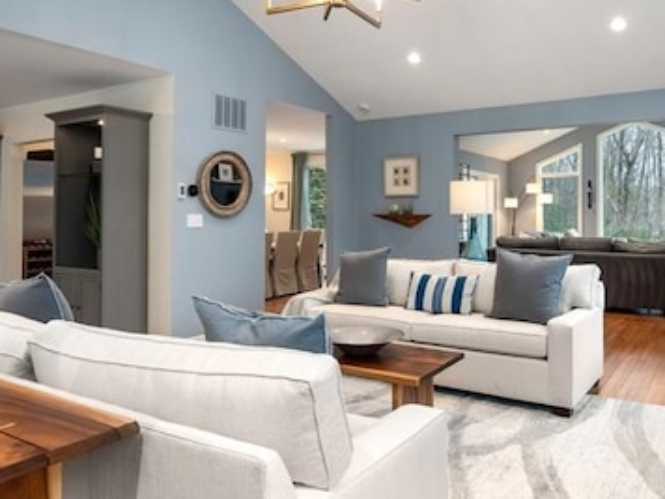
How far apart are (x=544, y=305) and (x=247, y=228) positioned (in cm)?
309

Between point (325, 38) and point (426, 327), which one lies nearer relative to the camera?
point (426, 327)

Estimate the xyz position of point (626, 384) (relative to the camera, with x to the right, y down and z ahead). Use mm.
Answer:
(2103, 957, 3814)

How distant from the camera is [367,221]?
7113mm

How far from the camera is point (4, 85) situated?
568 cm

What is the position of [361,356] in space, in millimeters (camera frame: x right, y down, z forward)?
(154, 511, 2749)

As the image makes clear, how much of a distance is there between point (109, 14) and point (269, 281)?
4.32m

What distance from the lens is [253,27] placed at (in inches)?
217

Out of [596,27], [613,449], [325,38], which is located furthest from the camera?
[325,38]

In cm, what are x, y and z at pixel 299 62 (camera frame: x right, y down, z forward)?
(-34, -204, 603)

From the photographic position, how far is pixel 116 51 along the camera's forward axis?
4.44m

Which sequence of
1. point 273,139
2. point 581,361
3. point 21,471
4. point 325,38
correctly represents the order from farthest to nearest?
1. point 273,139
2. point 325,38
3. point 581,361
4. point 21,471

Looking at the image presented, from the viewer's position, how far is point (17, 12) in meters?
3.85

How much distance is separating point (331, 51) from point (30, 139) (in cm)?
360

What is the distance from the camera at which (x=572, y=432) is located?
2984mm

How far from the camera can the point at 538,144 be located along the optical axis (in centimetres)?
1142

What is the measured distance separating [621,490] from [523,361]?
1.04 m

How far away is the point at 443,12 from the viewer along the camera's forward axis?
4.72 m

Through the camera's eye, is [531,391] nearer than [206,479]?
No

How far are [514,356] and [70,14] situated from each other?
3864 mm

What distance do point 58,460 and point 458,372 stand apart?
9.37 ft

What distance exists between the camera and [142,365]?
1.49 meters

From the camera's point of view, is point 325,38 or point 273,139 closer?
point 325,38
